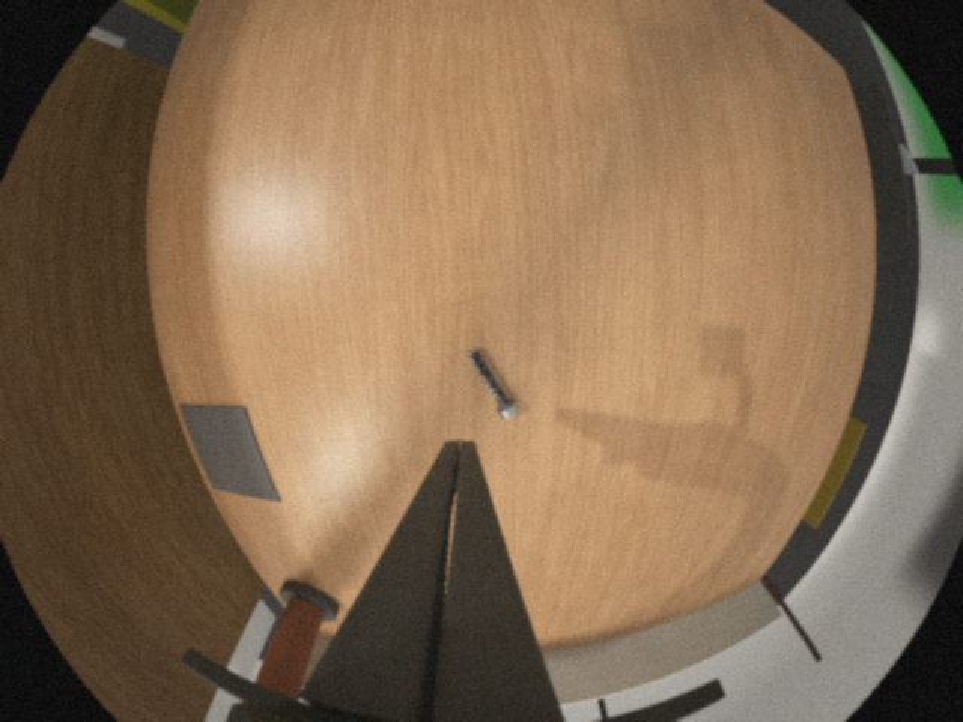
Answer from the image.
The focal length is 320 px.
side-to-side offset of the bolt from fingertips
2.6 cm right.
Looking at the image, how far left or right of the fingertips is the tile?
24.3 cm left.
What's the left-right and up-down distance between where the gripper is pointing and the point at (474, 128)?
0.5 cm right, 17.8 cm up.
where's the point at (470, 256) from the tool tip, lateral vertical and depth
0.2 cm right, 8.7 cm up, 8.4 cm forward.
